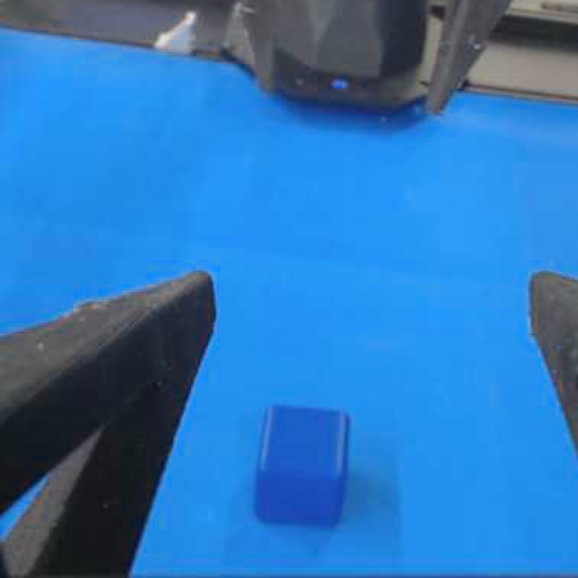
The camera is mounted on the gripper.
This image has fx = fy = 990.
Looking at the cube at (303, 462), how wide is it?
3.9 cm, roughly.
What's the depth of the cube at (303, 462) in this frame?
The cube at (303, 462) sits about 44.1 cm away.
